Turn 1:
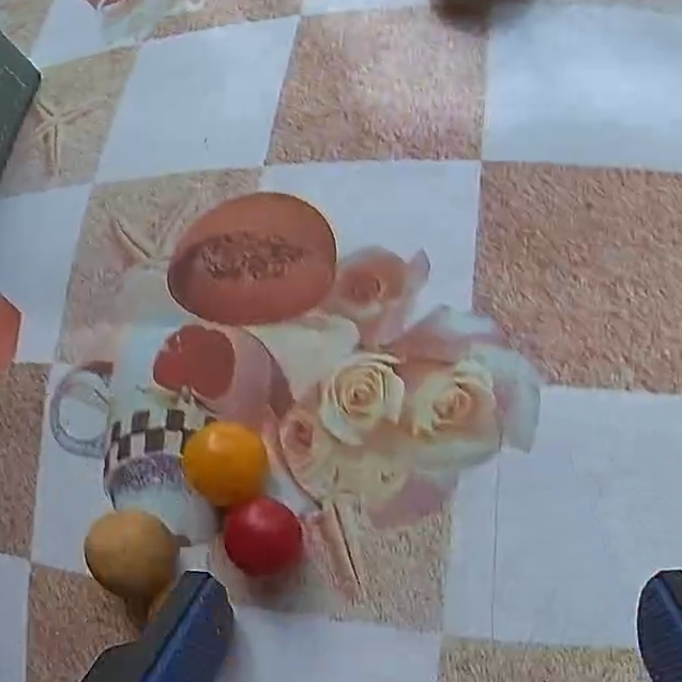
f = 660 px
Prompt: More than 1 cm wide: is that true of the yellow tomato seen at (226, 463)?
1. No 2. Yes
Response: 2

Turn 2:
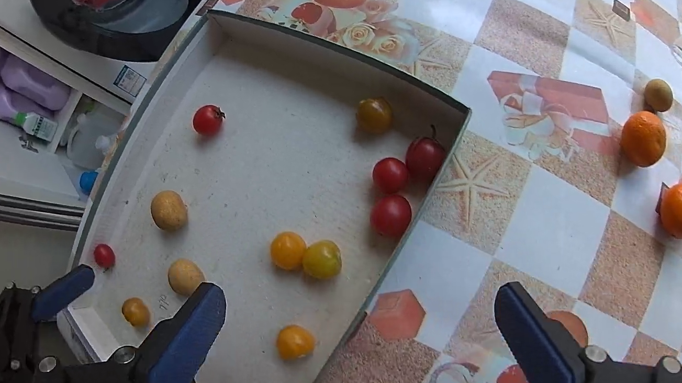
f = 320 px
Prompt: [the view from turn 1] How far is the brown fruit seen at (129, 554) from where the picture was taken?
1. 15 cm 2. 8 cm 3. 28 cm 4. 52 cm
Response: 1

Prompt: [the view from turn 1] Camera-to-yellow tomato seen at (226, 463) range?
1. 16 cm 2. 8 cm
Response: 1

